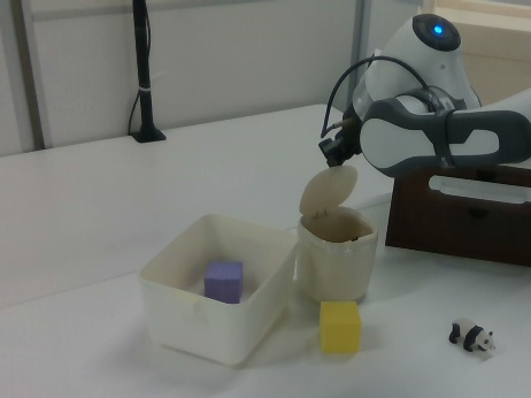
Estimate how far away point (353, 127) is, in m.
1.069
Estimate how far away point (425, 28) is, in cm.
90.3
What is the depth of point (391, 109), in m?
0.875
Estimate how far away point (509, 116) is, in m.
0.765
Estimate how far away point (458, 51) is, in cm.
91.1
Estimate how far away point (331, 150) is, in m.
1.126
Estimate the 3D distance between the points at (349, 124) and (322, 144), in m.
0.062
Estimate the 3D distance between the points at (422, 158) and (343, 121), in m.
0.265
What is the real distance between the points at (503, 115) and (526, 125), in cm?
2.8
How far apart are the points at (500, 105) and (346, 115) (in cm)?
34.4
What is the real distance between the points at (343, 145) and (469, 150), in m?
0.343
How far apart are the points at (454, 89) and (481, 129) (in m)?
0.152
